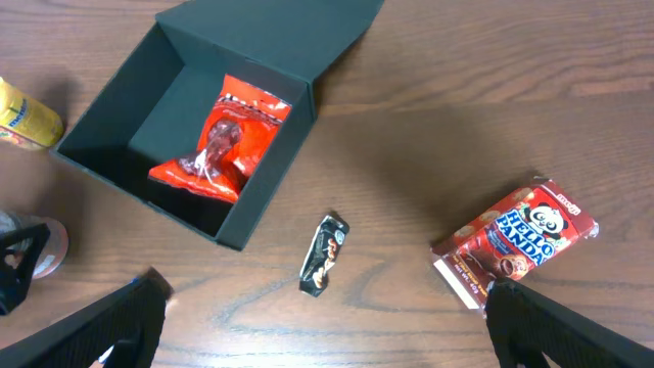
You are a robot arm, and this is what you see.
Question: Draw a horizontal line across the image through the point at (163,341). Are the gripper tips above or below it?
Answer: Above.

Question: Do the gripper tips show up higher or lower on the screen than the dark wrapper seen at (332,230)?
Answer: Lower.

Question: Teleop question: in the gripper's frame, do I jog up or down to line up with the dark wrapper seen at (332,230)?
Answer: Down.

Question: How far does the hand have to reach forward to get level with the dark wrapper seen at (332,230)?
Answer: 8.8 in.

